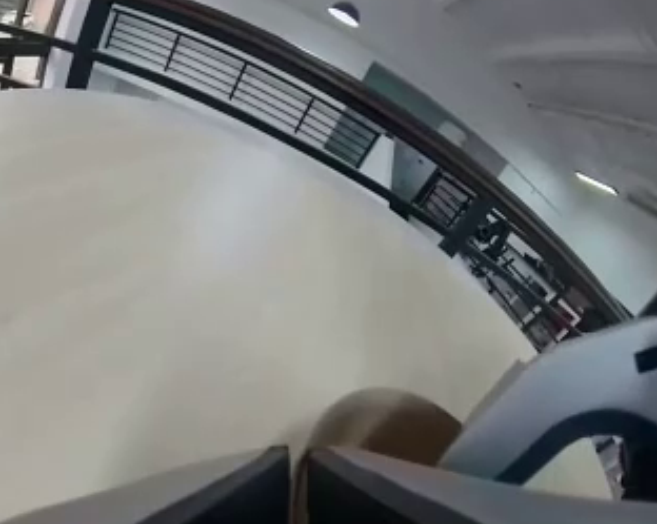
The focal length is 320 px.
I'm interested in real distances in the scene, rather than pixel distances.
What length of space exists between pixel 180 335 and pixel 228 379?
3.9 centimetres

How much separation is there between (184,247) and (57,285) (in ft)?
0.332

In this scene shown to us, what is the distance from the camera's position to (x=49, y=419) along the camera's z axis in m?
0.092

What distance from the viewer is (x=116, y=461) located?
0.316 ft

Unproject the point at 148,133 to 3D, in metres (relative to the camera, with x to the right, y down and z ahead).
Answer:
(-0.245, -0.185, 0.390)

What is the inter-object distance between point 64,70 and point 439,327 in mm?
6929

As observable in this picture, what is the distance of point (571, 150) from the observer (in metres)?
5.625

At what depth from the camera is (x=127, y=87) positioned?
16.465 feet

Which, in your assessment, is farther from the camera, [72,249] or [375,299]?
[375,299]

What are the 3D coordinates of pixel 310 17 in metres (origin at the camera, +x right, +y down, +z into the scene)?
(-0.231, -4.309, 4.927)

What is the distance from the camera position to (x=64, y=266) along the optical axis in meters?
0.155

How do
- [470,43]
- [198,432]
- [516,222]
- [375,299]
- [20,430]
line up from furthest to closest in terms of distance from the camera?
[470,43]
[516,222]
[375,299]
[198,432]
[20,430]

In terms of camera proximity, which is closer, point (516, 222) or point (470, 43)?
point (516, 222)

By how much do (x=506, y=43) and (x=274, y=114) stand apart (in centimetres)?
432.3

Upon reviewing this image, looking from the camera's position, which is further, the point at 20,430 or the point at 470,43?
the point at 470,43

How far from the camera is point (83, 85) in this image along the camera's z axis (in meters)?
0.763

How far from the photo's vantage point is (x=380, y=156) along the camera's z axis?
5914mm

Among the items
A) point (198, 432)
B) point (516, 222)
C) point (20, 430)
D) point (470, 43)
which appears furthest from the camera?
point (470, 43)

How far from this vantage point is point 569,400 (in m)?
0.076

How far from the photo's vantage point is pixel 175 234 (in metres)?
0.240

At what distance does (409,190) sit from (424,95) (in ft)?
6.275

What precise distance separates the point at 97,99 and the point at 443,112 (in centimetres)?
667.7

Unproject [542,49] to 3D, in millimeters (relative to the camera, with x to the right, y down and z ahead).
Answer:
(3314, -3324, 4041)
